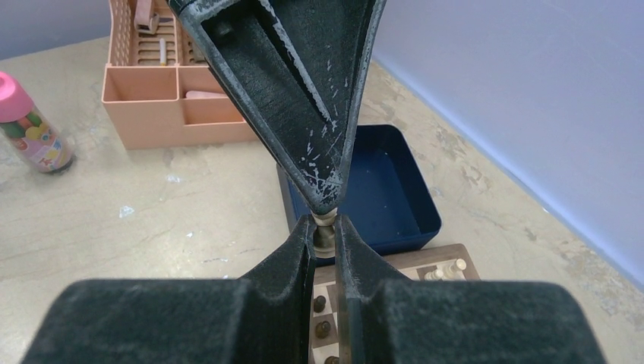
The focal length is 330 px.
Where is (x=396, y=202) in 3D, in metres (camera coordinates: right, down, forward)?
(0.101, 0.022, 0.491)

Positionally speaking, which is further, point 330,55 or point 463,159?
point 463,159

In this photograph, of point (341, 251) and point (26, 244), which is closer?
point (341, 251)

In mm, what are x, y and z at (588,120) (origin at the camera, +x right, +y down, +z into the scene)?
(378, -98, 473)

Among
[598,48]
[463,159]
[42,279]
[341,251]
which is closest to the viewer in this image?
[341,251]

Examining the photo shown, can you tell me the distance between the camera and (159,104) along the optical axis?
400 mm

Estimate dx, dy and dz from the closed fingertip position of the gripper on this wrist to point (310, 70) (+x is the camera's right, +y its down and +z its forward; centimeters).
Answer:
(-0.4, -5.3, -4.4)

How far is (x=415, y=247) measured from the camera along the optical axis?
1.397ft

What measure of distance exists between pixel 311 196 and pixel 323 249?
0.024m

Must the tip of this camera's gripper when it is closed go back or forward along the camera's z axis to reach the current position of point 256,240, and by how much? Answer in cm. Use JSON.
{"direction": "forward", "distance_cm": 26.9}

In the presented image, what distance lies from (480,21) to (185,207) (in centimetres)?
52.3

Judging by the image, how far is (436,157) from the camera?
560mm

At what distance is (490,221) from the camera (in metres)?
0.509

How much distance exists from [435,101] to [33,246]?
2.127 feet

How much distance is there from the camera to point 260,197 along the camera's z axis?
17.83 inches

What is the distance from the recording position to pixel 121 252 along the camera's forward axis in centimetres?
37.9

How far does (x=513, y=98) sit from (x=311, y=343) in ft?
1.591

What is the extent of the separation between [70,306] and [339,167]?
9.5 cm

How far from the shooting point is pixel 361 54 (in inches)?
4.39

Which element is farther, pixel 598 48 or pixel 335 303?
pixel 598 48

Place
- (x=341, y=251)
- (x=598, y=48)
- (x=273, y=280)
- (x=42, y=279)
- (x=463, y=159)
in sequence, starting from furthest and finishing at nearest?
(x=463, y=159), (x=598, y=48), (x=42, y=279), (x=341, y=251), (x=273, y=280)

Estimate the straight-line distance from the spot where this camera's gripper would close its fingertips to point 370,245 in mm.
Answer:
253

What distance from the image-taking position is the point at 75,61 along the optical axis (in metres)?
0.519

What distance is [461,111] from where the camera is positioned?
0.617 m

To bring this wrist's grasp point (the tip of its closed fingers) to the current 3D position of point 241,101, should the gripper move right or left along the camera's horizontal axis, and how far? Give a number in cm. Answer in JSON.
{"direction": "left", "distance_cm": 2.5}

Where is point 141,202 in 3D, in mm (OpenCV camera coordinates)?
(-236, 20, 415)

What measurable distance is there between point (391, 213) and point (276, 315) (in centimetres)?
44.4
